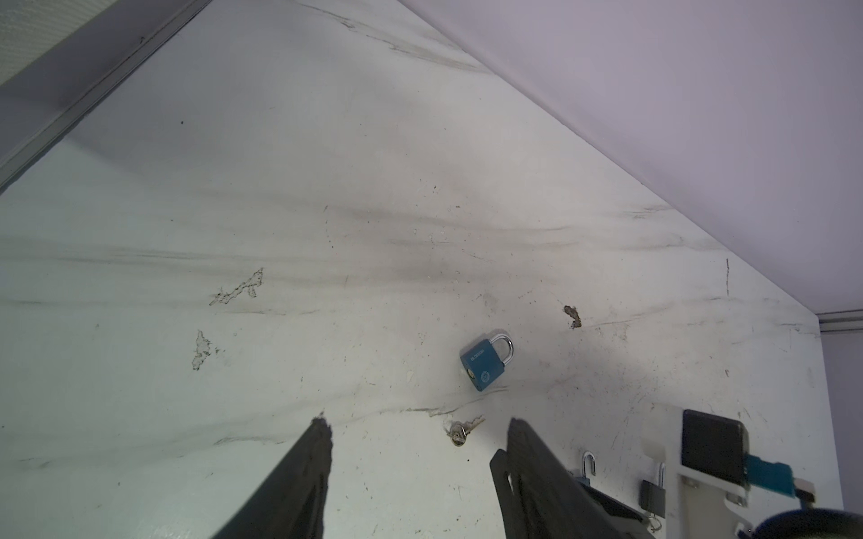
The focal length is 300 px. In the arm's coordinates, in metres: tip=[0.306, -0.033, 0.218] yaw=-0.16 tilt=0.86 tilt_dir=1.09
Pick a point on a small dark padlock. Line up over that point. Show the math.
Small dark padlock: pixel (651, 494)
Going straight down, the gripper lands at: (343, 401)
Error right in the image ≈ 0.355 m
Error up in the image ≈ -0.104 m
Image right, in the arm's axes = (cos(yaw), sin(yaw)) = (cos(-0.16), sin(-0.16)) = (0.987, -0.159)
Image up, in the arm's axes = (-sin(yaw), cos(yaw)) = (0.159, 0.987)
Move = error right × image right + error up × image up = 0.355 × (0.987, -0.159) + (-0.104) × (0.159, 0.987) = (0.334, -0.159) m
New position = tip + move = (0.306, -0.033) + (0.334, -0.159) = (0.640, -0.192) m
Length of the move = √(0.334² + (-0.159)²) = 0.370 m
Lined up before the move (within 0.02 m)? 0.370 ≥ 0.02, so no
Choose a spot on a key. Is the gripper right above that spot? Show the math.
Key: pixel (462, 430)
Going straight down, the gripper lands at: (343, 401)
Error right in the image ≈ 0.118 m
Error up in the image ≈ -0.029 m
Image right, in the arm's axes = (cos(yaw), sin(yaw)) = (cos(-0.16), sin(-0.16)) = (0.987, -0.159)
Image up, in the arm's axes = (-sin(yaw), cos(yaw)) = (0.159, 0.987)
Move = error right × image right + error up × image up = 0.118 × (0.987, -0.159) + (-0.029) × (0.159, 0.987) = (0.112, -0.047) m
New position = tip + move = (0.306, -0.033) + (0.112, -0.047) = (0.418, -0.080) m
Length of the move = √(0.112² + (-0.047)²) = 0.121 m
Lined up (within 0.02 m)? 0.121 ≥ 0.02, so no
